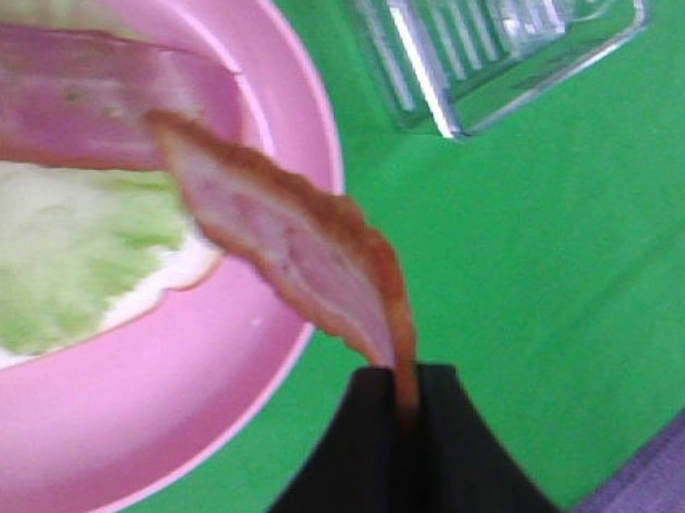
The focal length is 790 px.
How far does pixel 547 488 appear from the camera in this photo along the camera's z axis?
1.360 ft

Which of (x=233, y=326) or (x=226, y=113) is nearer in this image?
(x=226, y=113)

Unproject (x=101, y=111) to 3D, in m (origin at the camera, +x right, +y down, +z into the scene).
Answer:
(-0.078, -0.048, 0.264)

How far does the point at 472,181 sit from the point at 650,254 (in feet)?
0.44

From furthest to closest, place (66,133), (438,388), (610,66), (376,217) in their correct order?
1. (610,66)
2. (376,217)
3. (66,133)
4. (438,388)

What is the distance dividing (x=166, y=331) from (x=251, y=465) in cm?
6.8

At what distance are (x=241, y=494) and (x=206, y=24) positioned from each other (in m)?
0.19

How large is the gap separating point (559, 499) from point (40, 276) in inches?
11.33

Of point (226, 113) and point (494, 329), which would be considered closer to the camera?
point (226, 113)

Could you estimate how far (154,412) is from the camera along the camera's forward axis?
30.2 cm

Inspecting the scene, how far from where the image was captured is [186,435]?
297 mm

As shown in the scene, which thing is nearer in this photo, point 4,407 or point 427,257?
point 4,407

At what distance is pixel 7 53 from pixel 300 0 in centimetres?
12.6

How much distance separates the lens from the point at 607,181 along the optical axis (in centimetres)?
42.6

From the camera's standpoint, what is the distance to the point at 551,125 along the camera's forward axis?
40.4 cm

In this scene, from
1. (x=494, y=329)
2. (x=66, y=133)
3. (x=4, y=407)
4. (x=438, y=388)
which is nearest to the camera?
(x=438, y=388)

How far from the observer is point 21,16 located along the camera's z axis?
0.25m

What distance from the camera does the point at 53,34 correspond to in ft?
0.84

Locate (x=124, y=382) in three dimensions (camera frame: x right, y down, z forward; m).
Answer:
(-0.080, 0.046, 0.301)

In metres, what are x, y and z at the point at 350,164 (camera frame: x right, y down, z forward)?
(0.004, -0.041, 0.347)

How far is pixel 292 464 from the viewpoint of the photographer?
0.34m

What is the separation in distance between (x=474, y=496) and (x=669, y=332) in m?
0.41

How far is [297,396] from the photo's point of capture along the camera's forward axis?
1.115 feet
